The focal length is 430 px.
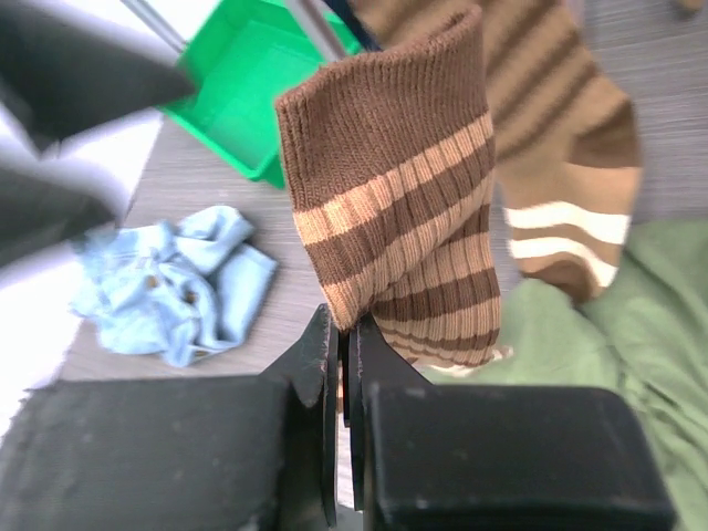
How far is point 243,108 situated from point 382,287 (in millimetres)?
670

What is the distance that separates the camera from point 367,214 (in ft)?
0.347

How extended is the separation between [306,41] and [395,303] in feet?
2.189

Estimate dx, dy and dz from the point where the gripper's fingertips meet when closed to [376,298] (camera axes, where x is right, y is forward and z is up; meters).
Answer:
(0.009, -0.026, 0.009)

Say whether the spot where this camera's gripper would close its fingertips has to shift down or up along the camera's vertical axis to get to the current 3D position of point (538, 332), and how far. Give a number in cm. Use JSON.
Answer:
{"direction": "down", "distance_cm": 3.3}

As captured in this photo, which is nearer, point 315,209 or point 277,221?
point 315,209

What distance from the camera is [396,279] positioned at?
120mm

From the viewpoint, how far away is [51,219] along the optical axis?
0.095 metres

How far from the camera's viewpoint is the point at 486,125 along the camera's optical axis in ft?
0.393

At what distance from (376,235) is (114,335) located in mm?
596

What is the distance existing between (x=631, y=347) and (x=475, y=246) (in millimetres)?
235

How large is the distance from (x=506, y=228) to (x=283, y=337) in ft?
0.911

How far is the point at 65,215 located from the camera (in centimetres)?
9.5

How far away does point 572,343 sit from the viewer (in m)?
0.314

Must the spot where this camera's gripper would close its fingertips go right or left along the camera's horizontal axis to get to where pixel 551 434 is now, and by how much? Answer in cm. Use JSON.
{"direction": "right", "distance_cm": 1.7}

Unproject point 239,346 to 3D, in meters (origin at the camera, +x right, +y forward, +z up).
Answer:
(-0.145, 0.541, -0.102)

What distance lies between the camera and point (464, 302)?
148 mm

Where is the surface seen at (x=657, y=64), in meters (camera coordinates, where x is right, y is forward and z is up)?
(0.291, 0.413, 0.193)

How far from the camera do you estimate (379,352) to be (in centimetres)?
9.8

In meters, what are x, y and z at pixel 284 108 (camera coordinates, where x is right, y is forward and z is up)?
(-0.015, 0.089, 0.032)

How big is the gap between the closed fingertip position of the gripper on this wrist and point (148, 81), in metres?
0.119

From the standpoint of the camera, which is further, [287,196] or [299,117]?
[287,196]

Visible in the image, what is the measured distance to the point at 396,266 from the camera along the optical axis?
4.60 inches

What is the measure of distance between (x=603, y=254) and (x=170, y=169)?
27.07 inches

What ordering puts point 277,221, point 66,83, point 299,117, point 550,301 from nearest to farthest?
point 299,117
point 66,83
point 550,301
point 277,221

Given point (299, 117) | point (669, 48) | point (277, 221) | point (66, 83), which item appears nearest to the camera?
point (299, 117)

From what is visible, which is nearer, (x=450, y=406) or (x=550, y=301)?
(x=450, y=406)
